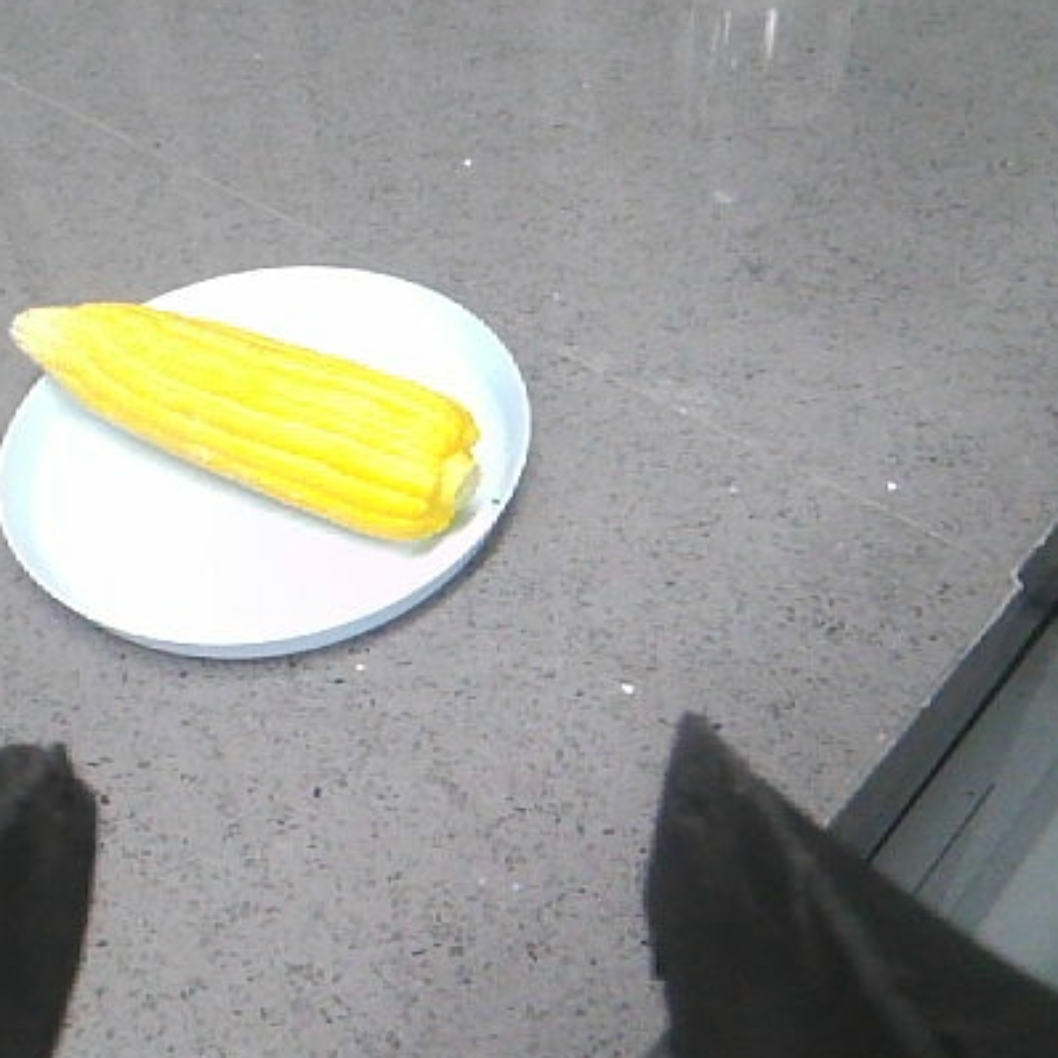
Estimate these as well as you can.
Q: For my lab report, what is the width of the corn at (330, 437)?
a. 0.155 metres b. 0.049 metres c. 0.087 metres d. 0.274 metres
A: b. 0.049 metres
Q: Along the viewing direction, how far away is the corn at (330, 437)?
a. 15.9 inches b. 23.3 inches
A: a. 15.9 inches
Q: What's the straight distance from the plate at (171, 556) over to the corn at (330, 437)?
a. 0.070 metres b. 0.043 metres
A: a. 0.070 metres
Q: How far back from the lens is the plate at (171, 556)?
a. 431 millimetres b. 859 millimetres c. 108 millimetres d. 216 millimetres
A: a. 431 millimetres
